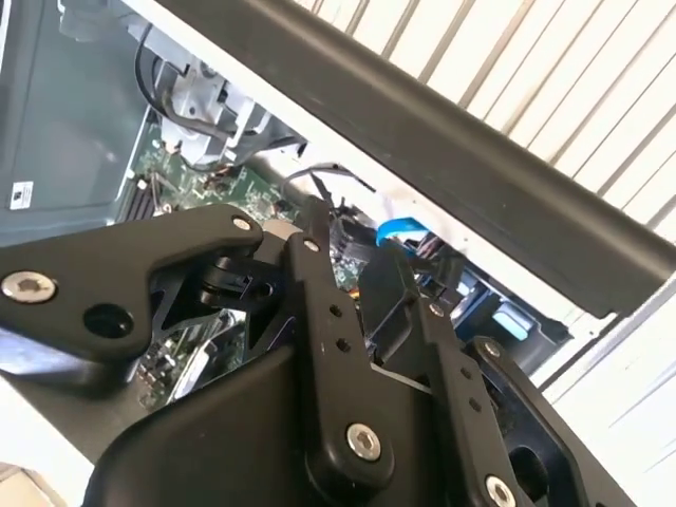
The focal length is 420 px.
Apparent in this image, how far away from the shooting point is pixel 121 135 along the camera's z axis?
43.4 cm

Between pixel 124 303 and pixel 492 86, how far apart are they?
1.072ft

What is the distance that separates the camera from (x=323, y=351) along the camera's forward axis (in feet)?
0.254

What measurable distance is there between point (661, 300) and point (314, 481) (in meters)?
0.343

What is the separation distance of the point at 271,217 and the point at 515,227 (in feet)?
0.879

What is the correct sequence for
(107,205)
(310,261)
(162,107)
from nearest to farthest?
(310,261), (162,107), (107,205)

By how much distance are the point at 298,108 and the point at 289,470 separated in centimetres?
17.5

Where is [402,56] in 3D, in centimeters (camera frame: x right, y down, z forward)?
(5.4, -16.3, 34.4)

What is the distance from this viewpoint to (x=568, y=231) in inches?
6.41

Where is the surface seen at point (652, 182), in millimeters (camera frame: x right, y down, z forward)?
(222, -50, 291)

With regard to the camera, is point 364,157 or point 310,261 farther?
point 364,157

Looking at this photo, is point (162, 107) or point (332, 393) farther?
point (162, 107)

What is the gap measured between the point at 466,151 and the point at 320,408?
139mm

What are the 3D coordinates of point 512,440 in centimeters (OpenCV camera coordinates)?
(4.2, 4.5, 9.9)

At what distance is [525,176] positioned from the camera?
167 mm

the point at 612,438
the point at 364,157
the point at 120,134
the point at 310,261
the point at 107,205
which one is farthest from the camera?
the point at 107,205

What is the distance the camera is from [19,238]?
1.359 feet

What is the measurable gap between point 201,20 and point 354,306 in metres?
0.195

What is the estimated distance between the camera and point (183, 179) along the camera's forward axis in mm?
441

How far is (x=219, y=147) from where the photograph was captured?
0.327 meters

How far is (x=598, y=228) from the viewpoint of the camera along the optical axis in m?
0.160

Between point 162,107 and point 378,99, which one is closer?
point 378,99

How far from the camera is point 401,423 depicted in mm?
79
